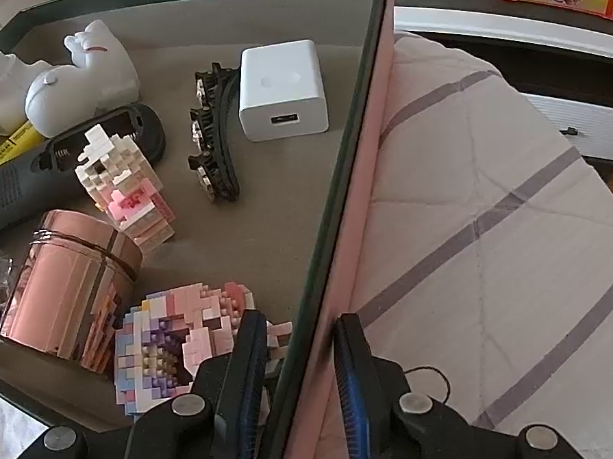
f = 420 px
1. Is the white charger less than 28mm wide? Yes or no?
no
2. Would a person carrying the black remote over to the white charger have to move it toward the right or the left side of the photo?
right
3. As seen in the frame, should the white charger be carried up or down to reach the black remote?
down
